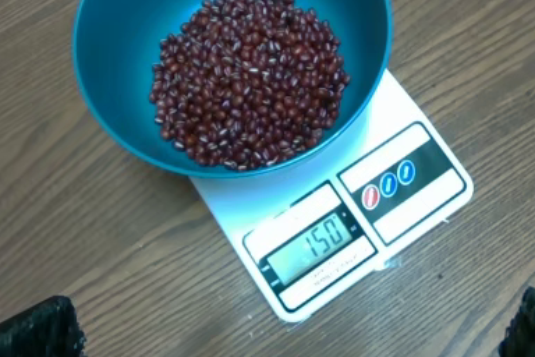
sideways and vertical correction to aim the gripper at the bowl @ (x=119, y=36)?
Left: 4.3 inches, then up: 0.8 inches
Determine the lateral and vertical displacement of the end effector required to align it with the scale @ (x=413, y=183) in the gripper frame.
Right: 2.9 inches, then down: 2.7 inches
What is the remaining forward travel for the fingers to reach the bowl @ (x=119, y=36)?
Approximately 8.1 inches
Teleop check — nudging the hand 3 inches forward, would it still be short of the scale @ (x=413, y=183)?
Yes
